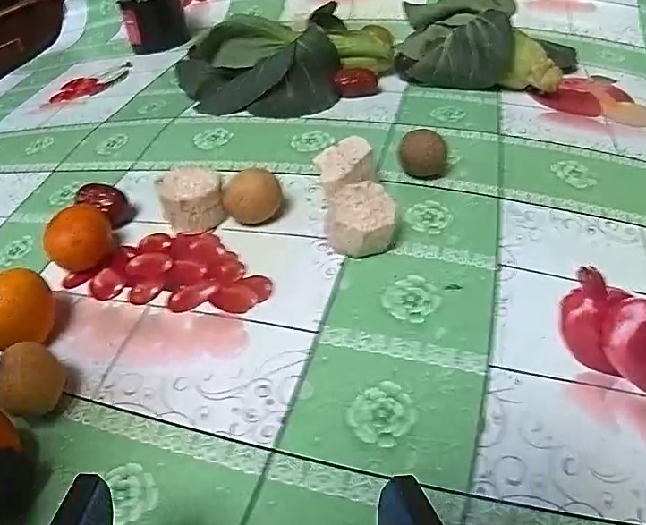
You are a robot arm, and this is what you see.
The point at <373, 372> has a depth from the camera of 17.4 cm.
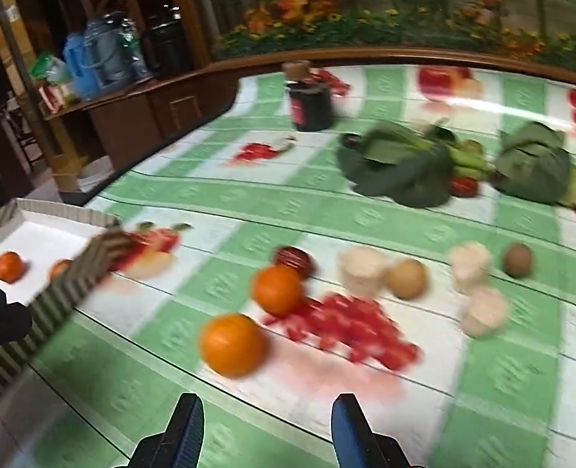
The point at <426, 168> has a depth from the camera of 30.5 cm.
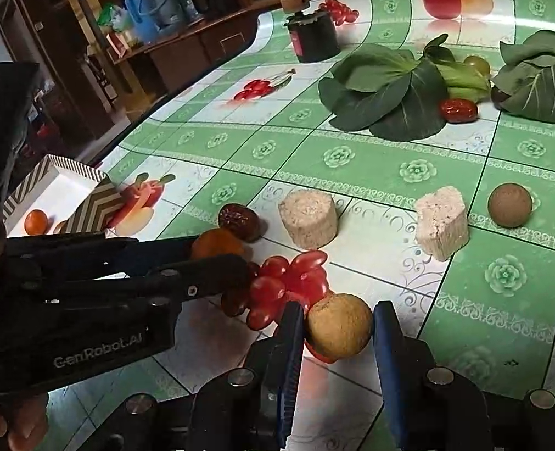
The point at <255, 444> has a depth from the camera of 6.7 cm.
